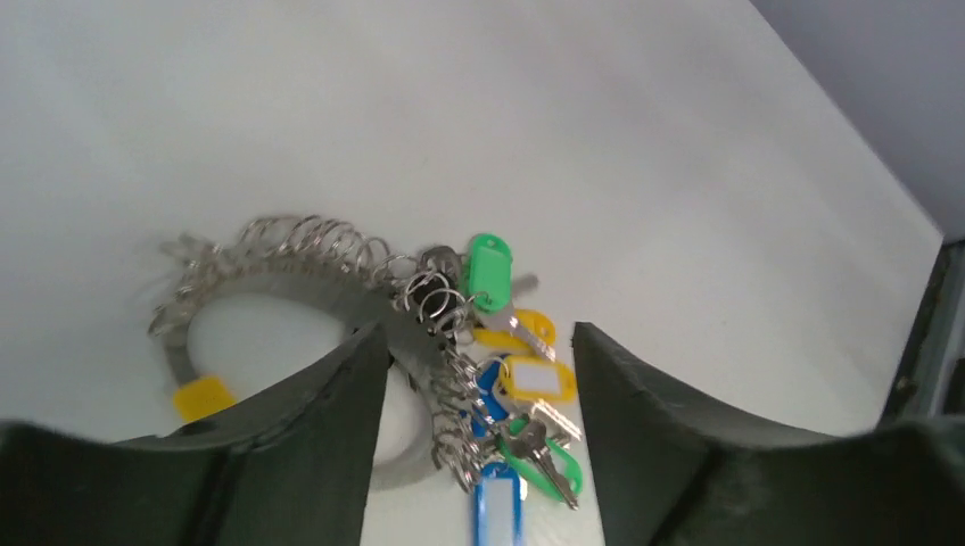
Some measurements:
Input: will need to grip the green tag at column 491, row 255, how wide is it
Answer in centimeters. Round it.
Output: About 2 cm
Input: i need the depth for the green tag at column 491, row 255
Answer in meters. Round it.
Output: About 0.26 m
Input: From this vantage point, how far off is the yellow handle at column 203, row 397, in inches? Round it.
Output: About 7 in
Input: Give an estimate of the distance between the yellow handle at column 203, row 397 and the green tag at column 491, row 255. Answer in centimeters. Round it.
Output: About 14 cm
